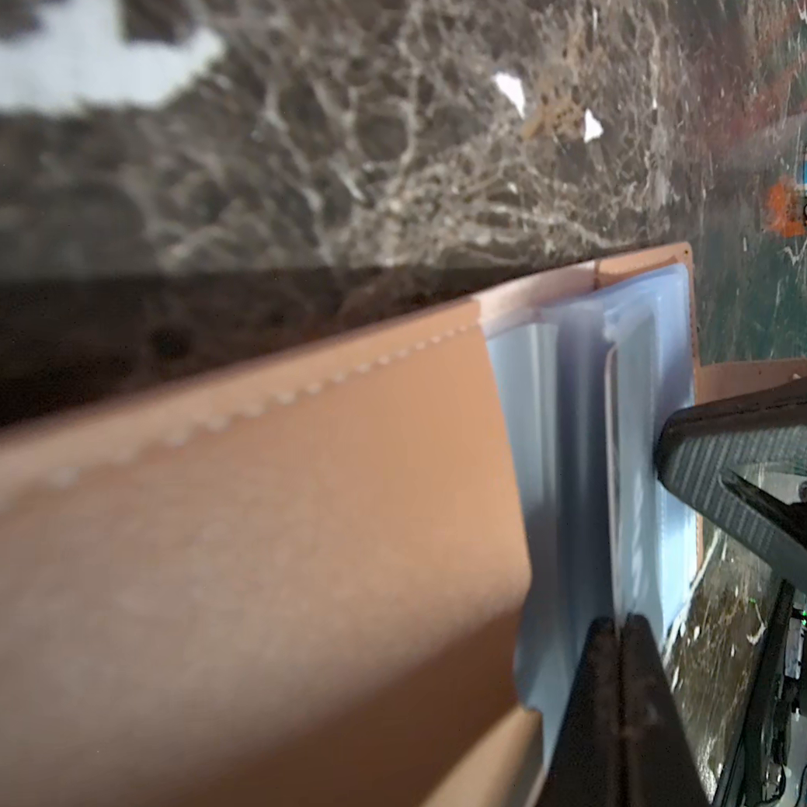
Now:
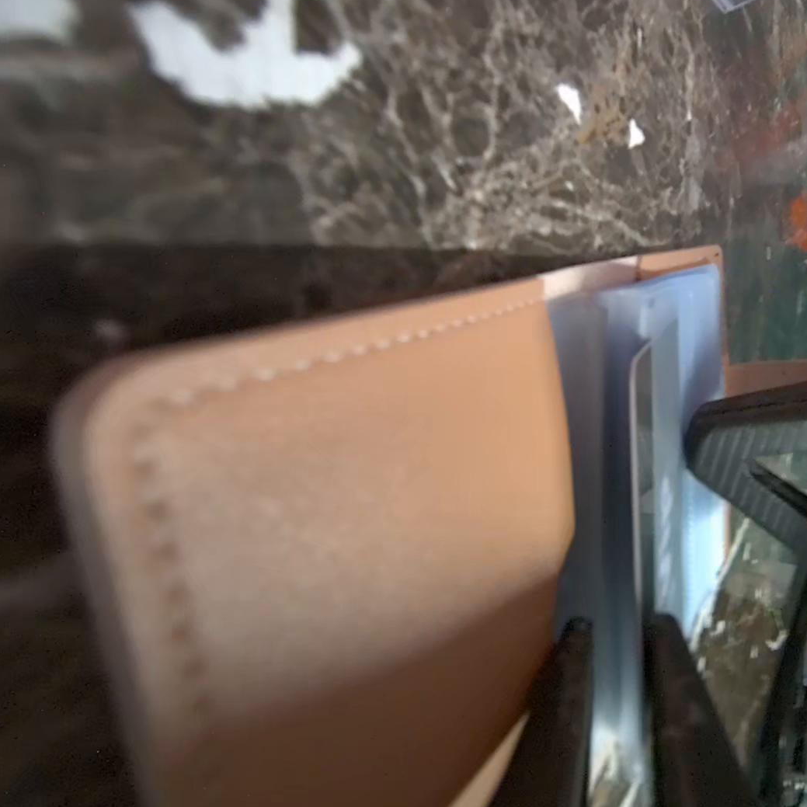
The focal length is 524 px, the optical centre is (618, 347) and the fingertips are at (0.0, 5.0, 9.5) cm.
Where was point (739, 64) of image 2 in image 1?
[710, 46]
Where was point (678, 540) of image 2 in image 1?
[651, 541]
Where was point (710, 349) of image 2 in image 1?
[680, 353]
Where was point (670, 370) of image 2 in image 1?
[638, 377]
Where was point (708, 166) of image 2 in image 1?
[678, 157]
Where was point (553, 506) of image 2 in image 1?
[501, 540]
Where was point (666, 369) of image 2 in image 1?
[632, 376]
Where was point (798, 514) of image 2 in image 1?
[772, 525]
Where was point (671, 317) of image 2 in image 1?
[637, 321]
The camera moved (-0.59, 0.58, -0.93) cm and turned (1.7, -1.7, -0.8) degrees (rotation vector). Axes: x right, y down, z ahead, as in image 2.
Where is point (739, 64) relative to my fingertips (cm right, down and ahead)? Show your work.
In image 1: (710, 46)
Lens distortion: small
With the camera's turn undone = (710, 46) rotated by (-1.7, 1.7, 0.8) degrees = (729, 66)
Shift in x = 729 − 739 = -10 px
Pixels from centre = 729 − 618 = 111 px
Depth = (focal length × move right − pixels from centre × move ahead) / shift = (524 × (-0.59) − 111 × (-0.93)) / (-10) = (-309.16 − (-103.23)) / (-10) = -205.93 / (-10) = 20.6 cm
Right of the camera ≈ 4.7 cm
Down from the camera ≈ -10.4 cm
Offset = (right, down, depth) − fingertips = (4.7, -10.4, 20.6) − (0.0, 5.0, 9.5) = (4.7, -15.4, 11.1) cm
Between the fingers? no
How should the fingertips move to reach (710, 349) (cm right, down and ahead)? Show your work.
In image 1: (680, 353)
Lens distortion: small
With the camera's turn undone = (680, 353) rotated by (-1.7, 1.7, 0.8) degrees = (696, 370)
Shift in y = 370 − 349 = 21 px
Pixels from centre = 370 − 347 = 23 px
Depth = (focal length × move down − pixels from centre × move ahead) / shift = (524 × 0.58 − 23 × (-0.93)) / 21 = (303.92 − (-21.39)) / 21 = 325.31 / 21 = 15.5 cm
Right of the camera = (x − centre x) × depth / focal length = (710 − 618) × 15.5 / 524 = 2.7 cm
Down from the camera = (y − centre y) × depth / focal length = (349 − 347) × 15.5 / 524 = 0.1 cm
Offset = (right, down, depth) − fingertips = (2.7, 0.1, 15.5) − (0.0, 5.0, 9.5) = (2.7, -4.9, 6.0) cm
Between the fingers? no
